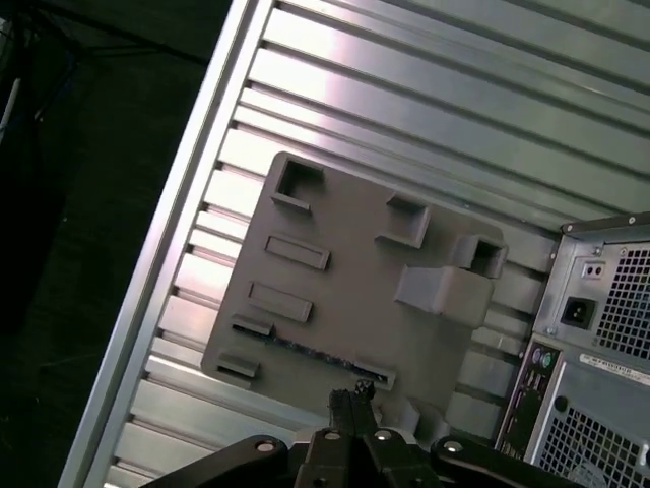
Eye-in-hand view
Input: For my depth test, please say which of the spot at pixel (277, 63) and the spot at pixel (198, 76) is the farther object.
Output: the spot at pixel (198, 76)
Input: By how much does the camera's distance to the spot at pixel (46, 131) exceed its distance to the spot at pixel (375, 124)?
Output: about 0.798 m
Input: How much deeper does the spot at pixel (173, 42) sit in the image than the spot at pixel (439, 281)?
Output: about 0.956 m
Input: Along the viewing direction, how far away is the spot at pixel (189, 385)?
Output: about 0.356 m
